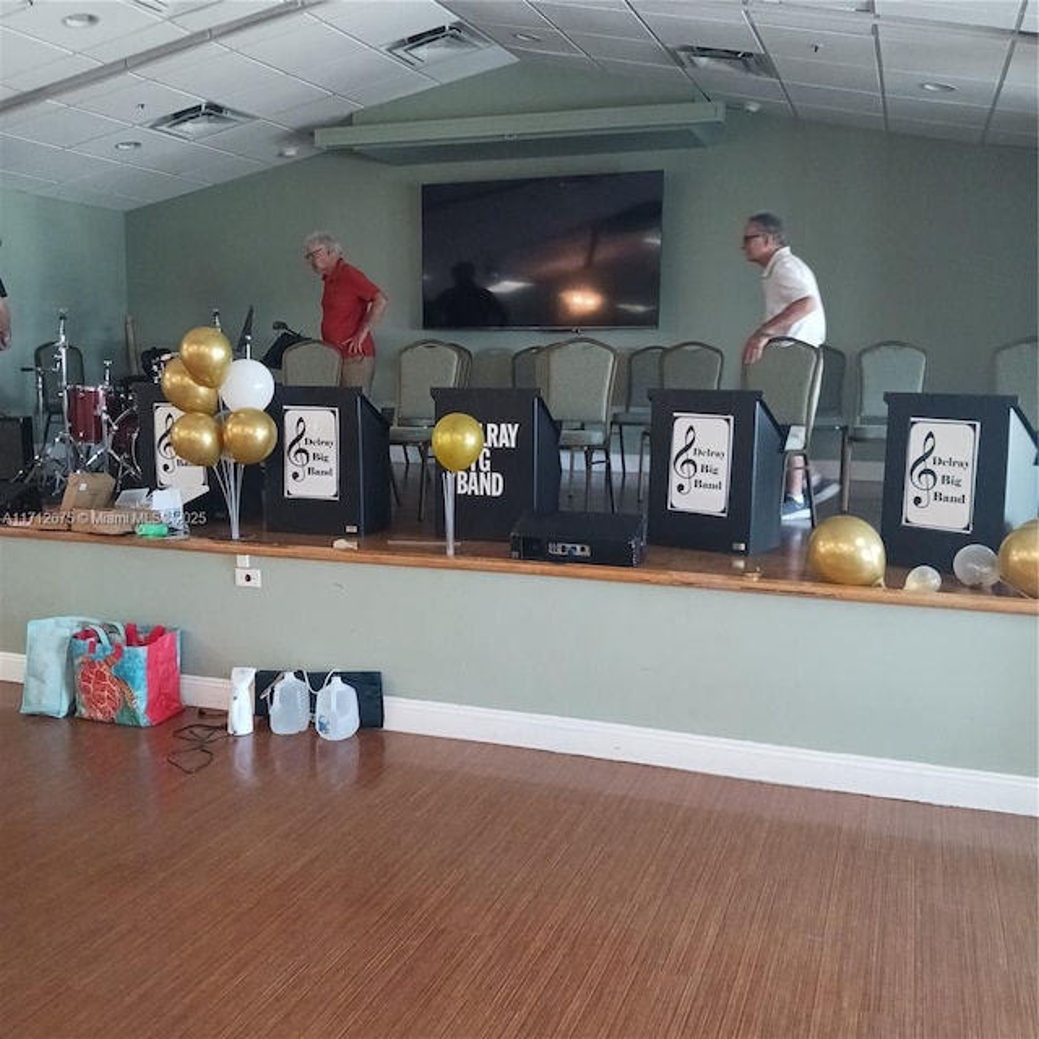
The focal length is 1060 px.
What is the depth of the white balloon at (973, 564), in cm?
318.2
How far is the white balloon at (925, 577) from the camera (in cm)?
310.7
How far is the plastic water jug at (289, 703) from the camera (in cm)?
361.1
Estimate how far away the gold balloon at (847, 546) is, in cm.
312.3
